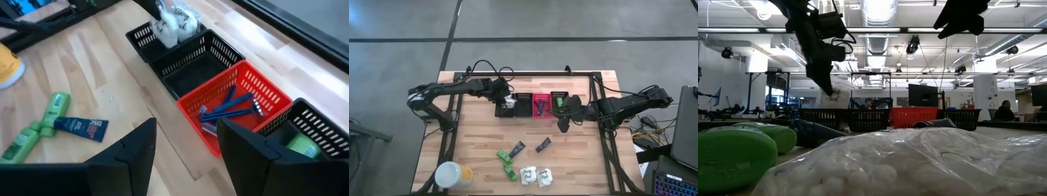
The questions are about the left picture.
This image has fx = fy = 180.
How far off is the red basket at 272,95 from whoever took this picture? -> approximately 0.303 meters
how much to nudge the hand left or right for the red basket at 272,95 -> 0.158 meters to the right
